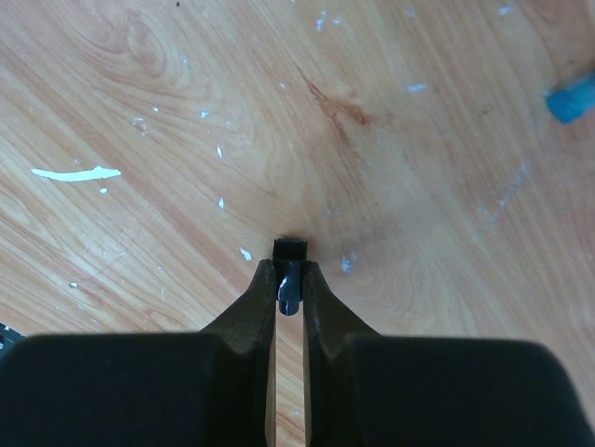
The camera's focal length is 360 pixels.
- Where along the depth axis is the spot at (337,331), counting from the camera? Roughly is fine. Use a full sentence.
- The spot at (337,331) is at a depth of 3 in.
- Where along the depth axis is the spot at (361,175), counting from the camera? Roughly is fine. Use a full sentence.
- The spot at (361,175) is at a depth of 5 in.
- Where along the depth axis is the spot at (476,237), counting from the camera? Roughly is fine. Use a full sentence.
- The spot at (476,237) is at a depth of 6 in.
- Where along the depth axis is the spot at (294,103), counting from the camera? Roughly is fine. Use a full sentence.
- The spot at (294,103) is at a depth of 5 in.
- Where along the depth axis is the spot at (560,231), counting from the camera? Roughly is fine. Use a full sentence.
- The spot at (560,231) is at a depth of 5 in.
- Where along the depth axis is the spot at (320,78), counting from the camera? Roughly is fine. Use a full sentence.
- The spot at (320,78) is at a depth of 4 in.
